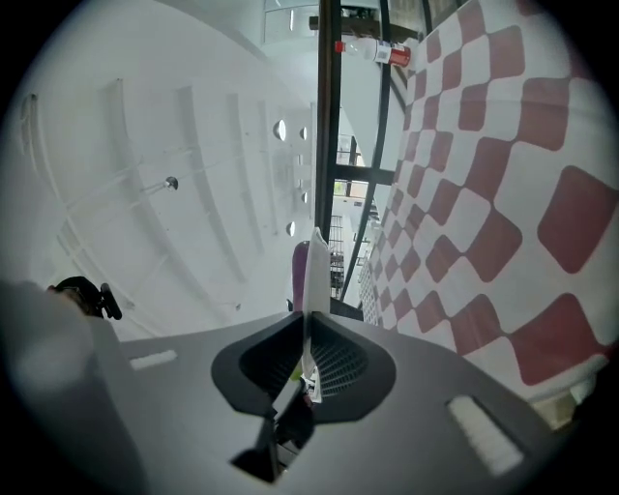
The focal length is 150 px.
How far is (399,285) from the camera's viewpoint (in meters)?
0.387

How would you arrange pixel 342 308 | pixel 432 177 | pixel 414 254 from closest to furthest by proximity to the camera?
pixel 432 177, pixel 414 254, pixel 342 308

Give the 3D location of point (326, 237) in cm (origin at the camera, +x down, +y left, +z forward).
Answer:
(-3.8, -8.6, 78.9)

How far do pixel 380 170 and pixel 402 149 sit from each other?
0.514ft

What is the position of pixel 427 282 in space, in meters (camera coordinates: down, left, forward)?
(0.085, -0.255, 0.267)

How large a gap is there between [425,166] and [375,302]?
51.4 centimetres

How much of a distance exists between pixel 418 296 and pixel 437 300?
6.8 cm

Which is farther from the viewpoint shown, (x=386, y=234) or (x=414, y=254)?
(x=386, y=234)

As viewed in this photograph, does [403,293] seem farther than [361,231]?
No

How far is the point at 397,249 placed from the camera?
0.437m

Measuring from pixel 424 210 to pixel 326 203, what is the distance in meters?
0.431

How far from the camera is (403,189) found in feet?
1.323

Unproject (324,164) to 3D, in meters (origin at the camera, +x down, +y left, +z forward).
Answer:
(-0.324, -0.057, 0.555)

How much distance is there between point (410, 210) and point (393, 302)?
286 mm

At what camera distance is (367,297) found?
0.674 metres

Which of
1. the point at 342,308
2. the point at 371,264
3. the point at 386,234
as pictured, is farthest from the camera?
the point at 342,308

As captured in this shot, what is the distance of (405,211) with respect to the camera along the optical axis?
392 mm

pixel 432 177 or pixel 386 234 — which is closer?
pixel 432 177

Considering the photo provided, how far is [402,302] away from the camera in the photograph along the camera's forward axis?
0.355 metres

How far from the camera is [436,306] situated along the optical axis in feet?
0.729

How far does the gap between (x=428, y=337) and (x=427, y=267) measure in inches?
5.91

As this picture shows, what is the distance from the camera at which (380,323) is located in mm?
472

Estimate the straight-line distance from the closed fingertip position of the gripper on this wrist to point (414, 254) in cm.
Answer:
35.9

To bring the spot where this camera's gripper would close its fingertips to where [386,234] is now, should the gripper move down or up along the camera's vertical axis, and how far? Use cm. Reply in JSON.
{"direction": "up", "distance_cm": 9.1}

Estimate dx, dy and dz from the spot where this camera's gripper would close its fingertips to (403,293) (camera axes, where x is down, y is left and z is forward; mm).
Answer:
(84, -267, 252)

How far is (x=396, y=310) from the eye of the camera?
38.3cm
